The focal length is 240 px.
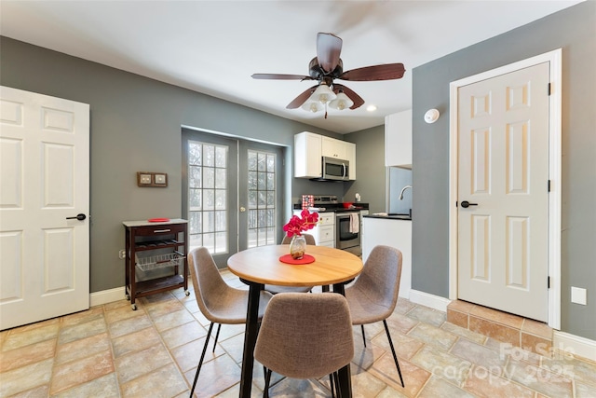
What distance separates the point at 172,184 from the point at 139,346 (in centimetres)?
182

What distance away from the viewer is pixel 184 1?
1.73 metres

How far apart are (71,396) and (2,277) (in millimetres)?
1452

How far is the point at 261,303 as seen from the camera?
1569 mm

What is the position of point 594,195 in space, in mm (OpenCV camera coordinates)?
(2075, -26, 1683)

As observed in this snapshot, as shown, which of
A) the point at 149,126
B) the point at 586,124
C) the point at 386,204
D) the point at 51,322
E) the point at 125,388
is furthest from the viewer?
the point at 386,204

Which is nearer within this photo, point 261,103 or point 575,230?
point 575,230

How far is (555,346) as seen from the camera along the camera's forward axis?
69.7 inches

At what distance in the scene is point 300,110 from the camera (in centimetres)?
390

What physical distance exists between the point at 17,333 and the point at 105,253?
0.83 metres

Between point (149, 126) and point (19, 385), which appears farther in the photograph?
point (149, 126)

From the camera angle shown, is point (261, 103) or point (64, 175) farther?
point (261, 103)

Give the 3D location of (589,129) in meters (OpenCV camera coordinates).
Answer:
(2.07, -0.49, 1.70)

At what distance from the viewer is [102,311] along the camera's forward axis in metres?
2.38

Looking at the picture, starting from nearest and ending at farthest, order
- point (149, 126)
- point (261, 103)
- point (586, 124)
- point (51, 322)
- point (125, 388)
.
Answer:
point (125, 388)
point (586, 124)
point (51, 322)
point (149, 126)
point (261, 103)

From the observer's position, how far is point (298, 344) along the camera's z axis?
930 millimetres

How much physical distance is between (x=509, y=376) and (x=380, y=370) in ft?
2.64

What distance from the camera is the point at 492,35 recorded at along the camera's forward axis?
2.08 m

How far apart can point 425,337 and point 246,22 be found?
115 inches

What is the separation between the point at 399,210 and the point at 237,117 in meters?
3.08

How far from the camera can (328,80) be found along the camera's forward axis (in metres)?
1.83

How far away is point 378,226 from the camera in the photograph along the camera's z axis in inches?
113

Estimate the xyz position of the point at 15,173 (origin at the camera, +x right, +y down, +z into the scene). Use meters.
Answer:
(-2.44, -0.22, 2.08)
